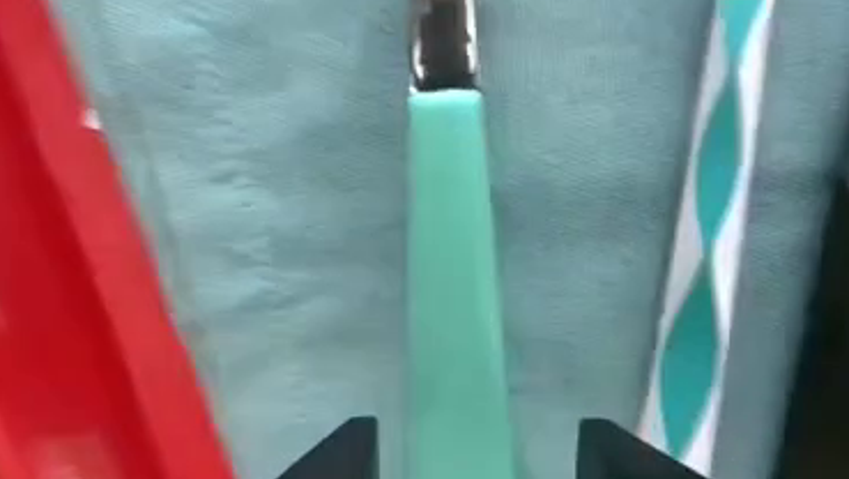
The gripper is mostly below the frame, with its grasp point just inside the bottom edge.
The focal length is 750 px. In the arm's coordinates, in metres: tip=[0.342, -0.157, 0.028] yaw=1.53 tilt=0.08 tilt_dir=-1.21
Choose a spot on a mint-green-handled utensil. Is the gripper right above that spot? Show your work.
Mint-green-handled utensil: at (461, 371)
Spot straight below the gripper: (490, 419)
Error right in the picture ≈ -0.004 m
Error up in the picture ≈ 0.008 m
Picture right, in the arm's axes = (cos(yaw), sin(yaw)) = (cos(1.53), sin(1.53)) = (0.041, 0.999)
Picture up, in the arm's axes = (-sin(yaw), cos(yaw)) = (-0.999, 0.041)
Move = error right · picture right + error up · picture up = -0.004 · (0.041, 0.999) + 0.008 · (-0.999, 0.041) = (-0.008, -0.004) m
New position = tip + move = (0.342, -0.157) + (-0.008, -0.004) = (0.334, -0.161) m
Distance to move = √((-0.008)² + (-0.004)²) = 0.009 m
Lined up (within 0.02 m)? 0.009 < 0.02, so yes
